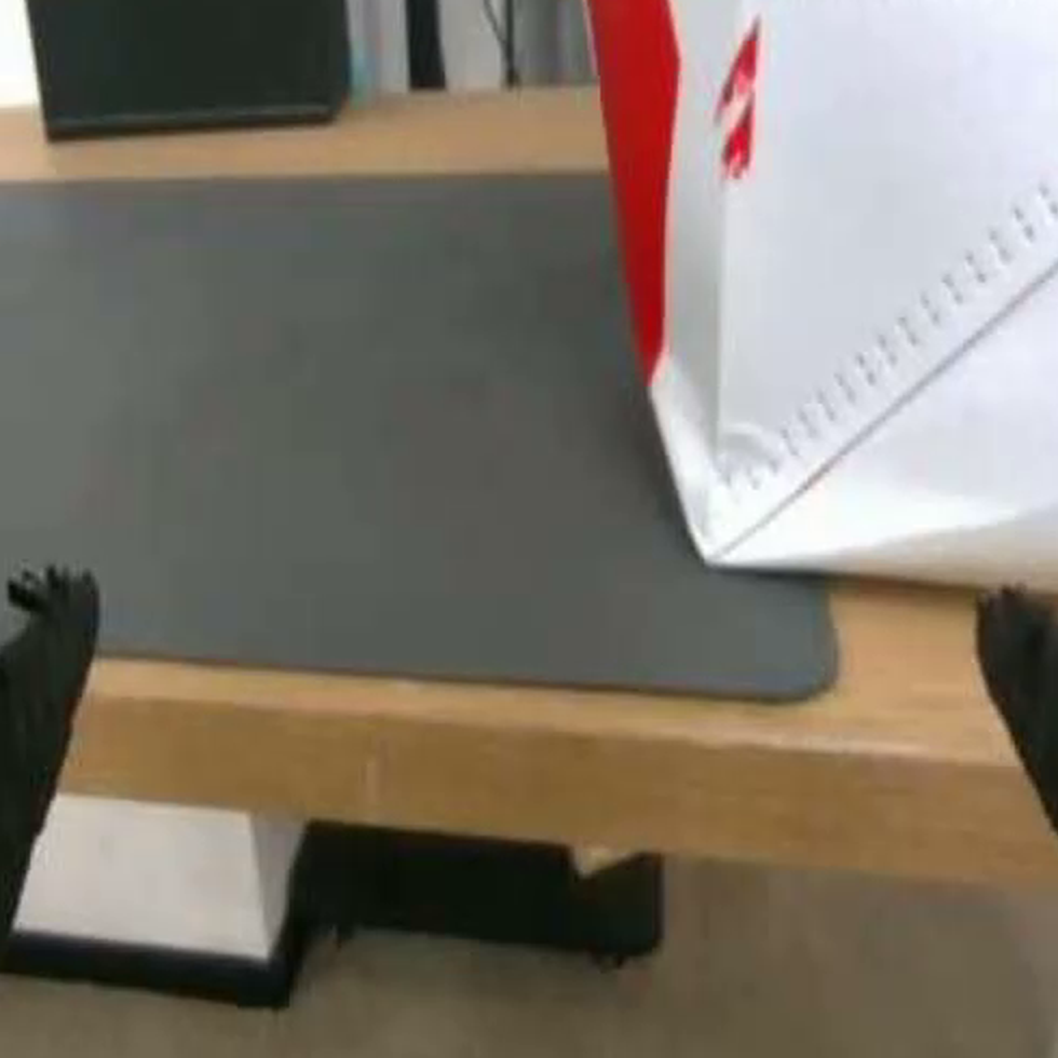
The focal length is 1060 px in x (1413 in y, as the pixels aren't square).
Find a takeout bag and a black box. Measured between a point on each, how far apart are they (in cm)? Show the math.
Takeout bag: at (1046, 160), depth ≈ 19.5 cm
Black box: at (167, 31), depth ≈ 70.2 cm
Offset in the image plane ≈ 37.9 cm
Depth offset = 70.2 - 19.5 = 50.7 cm
Distance = √(offset in the image plane² + depth offset²) = √(37.9² + 50.7²) = 63.3 cm
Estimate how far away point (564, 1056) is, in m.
1.269
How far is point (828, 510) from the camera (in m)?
0.231
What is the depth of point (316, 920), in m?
1.404
